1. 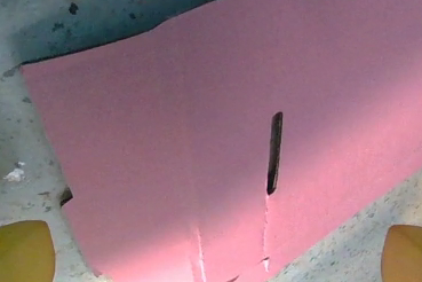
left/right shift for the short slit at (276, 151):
0.8 inches to the right
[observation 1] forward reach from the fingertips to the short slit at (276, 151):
2.2 inches
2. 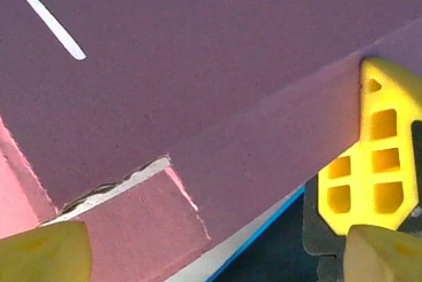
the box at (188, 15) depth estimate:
6.4 inches
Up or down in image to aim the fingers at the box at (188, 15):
up
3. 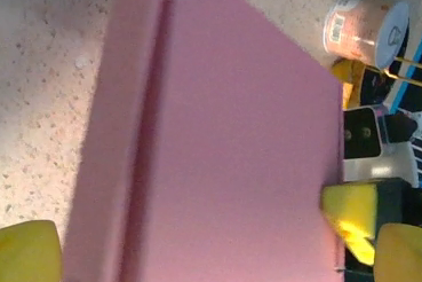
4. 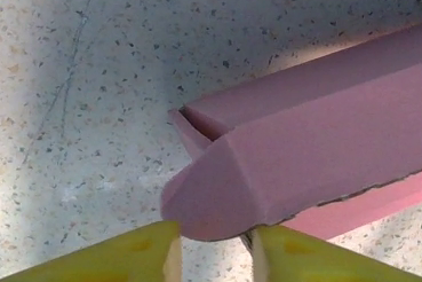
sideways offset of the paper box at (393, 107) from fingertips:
1.6 inches to the right
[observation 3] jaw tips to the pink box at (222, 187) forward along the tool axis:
3.1 inches
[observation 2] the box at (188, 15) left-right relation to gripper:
left
